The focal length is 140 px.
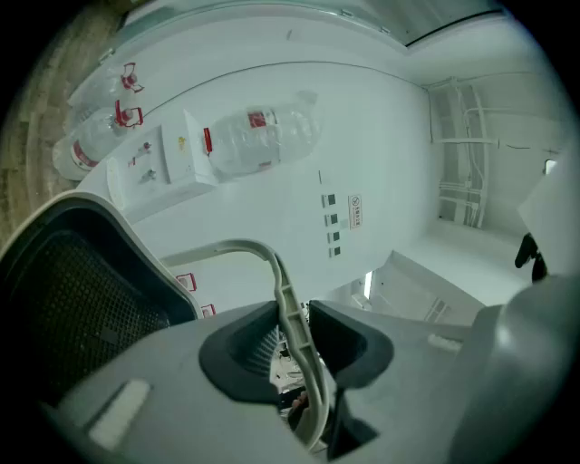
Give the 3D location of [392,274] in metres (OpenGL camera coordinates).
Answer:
(1.197, -0.501, -1.384)

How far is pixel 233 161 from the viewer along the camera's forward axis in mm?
495

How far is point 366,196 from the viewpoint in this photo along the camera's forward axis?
0.89 m

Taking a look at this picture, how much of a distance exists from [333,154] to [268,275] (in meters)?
0.88

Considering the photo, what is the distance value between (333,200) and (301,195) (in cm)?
21.5

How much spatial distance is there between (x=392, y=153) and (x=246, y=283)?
1.44 m

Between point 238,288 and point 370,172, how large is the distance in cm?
121.9

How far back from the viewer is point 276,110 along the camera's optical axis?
383mm

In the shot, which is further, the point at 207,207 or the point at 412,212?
the point at 412,212

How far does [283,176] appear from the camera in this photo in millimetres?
712

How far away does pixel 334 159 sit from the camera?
748 millimetres

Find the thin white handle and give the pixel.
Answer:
(288, 304)

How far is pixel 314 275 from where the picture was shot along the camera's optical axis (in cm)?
99.8

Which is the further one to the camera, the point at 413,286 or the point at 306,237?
the point at 413,286

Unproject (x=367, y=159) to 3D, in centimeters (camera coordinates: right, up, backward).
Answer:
(50.7, 49.2, -79.6)

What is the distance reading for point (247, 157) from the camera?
1.595 feet

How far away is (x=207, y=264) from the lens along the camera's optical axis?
0.76 meters

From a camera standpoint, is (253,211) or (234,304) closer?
(253,211)
